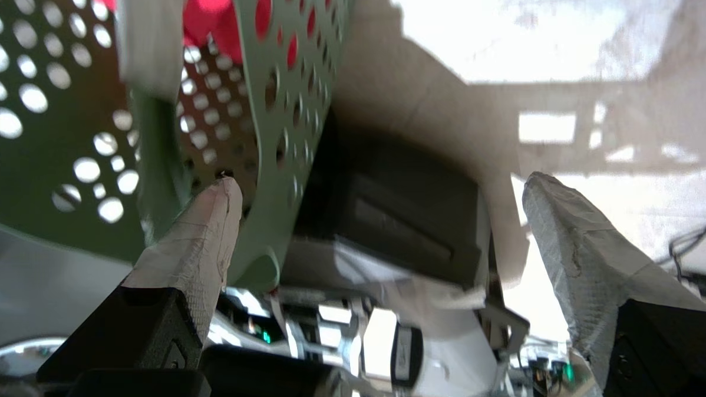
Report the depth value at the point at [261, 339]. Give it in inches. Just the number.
26.7
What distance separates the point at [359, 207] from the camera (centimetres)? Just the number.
35.5
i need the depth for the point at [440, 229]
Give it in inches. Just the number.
15.9
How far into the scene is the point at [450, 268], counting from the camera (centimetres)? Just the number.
37.7
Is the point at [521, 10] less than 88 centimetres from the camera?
yes
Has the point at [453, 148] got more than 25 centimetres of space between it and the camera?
yes
